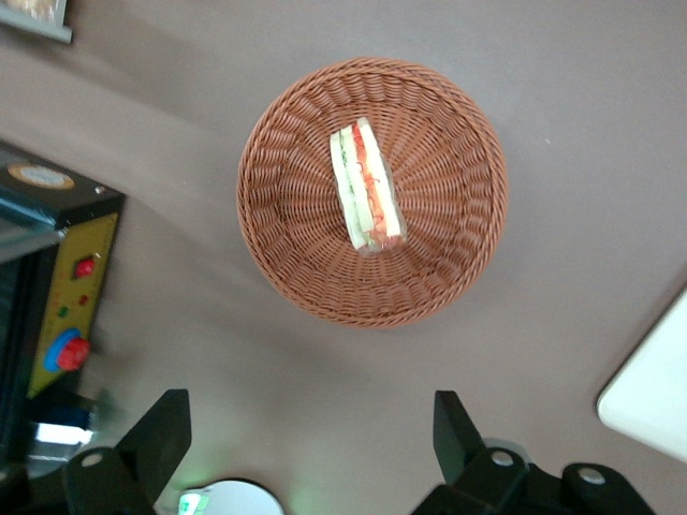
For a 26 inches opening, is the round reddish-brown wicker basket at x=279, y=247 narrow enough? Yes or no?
Yes.
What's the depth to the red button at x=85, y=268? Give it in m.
That's 0.496 meters.
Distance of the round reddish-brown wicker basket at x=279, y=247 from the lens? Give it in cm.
The camera is 50.4 centimeters from the round reddish-brown wicker basket at x=279, y=247.
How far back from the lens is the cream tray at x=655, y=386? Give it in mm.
544 millimeters, roughly.
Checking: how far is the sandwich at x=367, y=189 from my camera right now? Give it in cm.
Somewhere near 40.5 centimeters.
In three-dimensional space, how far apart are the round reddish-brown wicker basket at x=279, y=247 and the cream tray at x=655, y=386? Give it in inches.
Roughly 20.5 inches in a straight line.
